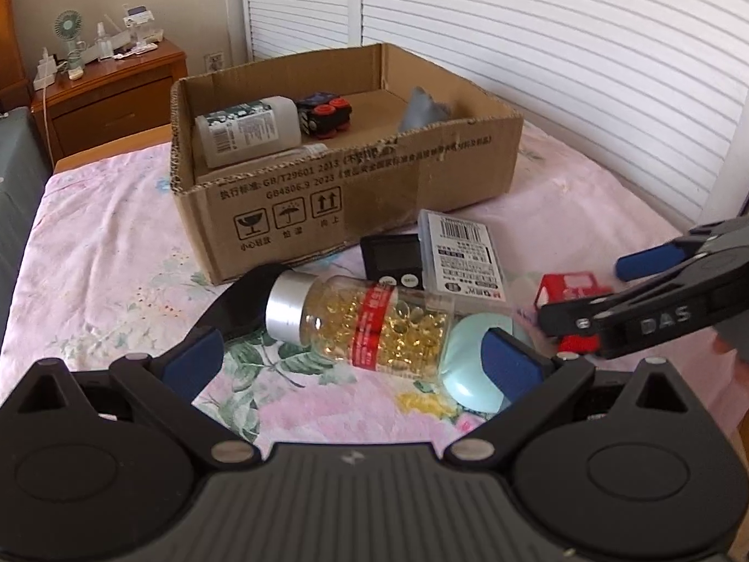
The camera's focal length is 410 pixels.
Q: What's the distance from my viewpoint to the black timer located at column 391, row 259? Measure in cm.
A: 26.3
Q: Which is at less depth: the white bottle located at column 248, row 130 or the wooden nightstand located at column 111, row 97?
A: white bottle
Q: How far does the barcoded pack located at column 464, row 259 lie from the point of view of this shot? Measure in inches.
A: 9.8
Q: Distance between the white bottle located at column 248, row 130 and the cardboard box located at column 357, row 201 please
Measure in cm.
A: 11.9
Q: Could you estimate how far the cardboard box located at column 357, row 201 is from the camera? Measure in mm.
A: 261
